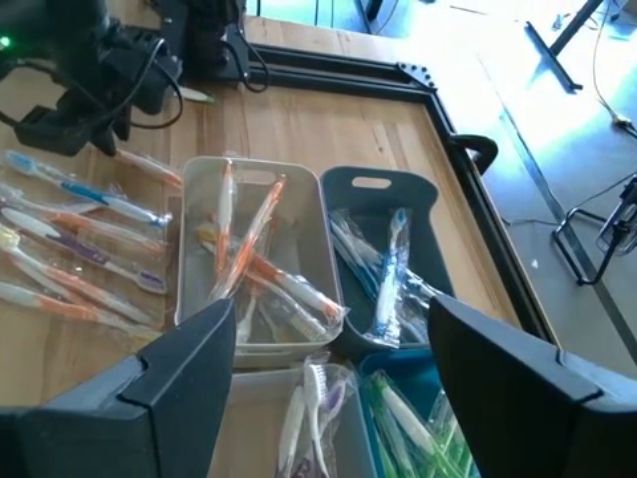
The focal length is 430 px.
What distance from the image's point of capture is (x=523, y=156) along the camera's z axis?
2246 millimetres

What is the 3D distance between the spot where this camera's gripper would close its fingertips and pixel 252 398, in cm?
26.7

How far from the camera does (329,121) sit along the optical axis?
634 millimetres

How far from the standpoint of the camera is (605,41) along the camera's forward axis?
3.367 meters

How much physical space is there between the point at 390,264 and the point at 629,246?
168.6 centimetres

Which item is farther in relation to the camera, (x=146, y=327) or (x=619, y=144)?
(x=619, y=144)

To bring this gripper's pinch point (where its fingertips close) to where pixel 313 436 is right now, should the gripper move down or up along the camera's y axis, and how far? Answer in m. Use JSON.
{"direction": "down", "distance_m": 0.129}

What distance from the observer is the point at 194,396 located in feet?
0.240

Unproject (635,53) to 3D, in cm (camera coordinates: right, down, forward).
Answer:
(243.8, -142.9, 339.2)

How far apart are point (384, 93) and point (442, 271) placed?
36.0 cm

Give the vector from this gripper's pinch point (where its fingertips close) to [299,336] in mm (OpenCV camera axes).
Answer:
(-22, 63, 249)

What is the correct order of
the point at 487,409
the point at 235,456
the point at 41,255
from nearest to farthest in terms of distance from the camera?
the point at 487,409 → the point at 235,456 → the point at 41,255

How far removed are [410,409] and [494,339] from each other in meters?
0.310

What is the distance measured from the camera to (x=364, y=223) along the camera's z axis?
1.673 ft

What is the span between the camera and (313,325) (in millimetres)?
356

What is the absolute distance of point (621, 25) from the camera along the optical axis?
143.37 inches

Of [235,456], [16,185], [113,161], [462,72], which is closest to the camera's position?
[235,456]

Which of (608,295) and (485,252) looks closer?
(485,252)

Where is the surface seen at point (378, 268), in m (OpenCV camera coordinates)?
(0.063, 0.032, 0.457)

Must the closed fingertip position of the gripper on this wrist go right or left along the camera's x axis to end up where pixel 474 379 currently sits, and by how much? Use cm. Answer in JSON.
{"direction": "right", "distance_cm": 2.5}

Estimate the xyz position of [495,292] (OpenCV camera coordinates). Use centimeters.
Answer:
(21.7, 6.6, 53.8)

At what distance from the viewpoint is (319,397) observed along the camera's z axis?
32.2 centimetres

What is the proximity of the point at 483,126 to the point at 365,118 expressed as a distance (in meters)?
1.871

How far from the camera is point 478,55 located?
272.7cm

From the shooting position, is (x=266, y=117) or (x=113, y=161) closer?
(x=113, y=161)

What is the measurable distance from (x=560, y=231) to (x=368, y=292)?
181.2 cm

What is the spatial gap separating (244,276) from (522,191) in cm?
197.8
